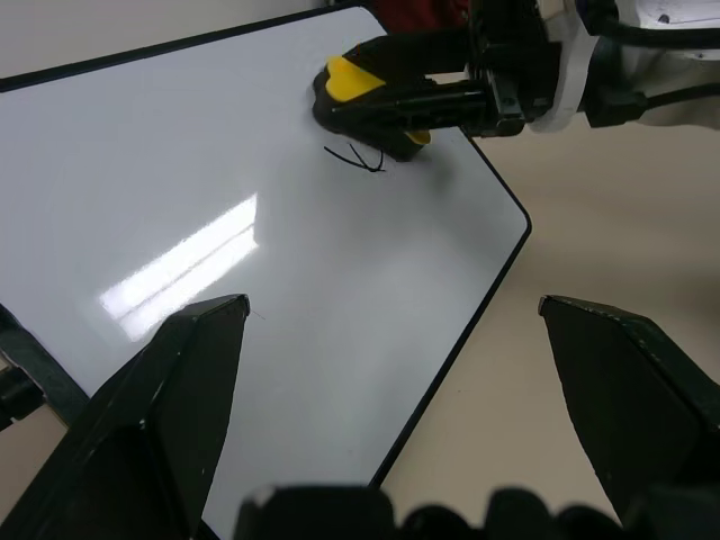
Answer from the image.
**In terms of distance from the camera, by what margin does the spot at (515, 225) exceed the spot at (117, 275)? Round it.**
0.17 meters

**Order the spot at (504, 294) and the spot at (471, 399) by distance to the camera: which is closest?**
the spot at (471, 399)

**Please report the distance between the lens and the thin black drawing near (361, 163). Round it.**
0.25 meters

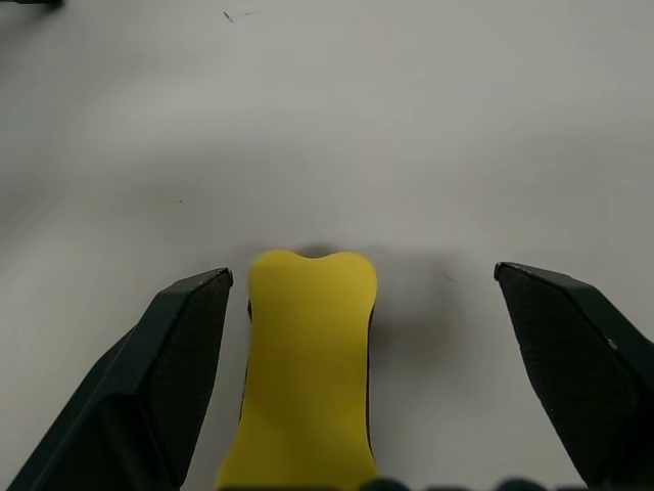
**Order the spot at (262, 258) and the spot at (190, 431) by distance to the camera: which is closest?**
the spot at (190, 431)

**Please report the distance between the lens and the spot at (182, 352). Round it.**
0.07 meters

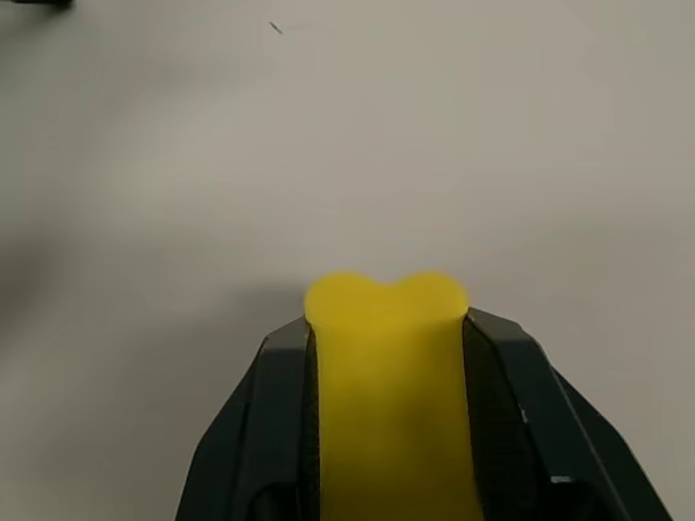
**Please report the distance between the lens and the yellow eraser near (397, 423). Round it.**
0.08 meters

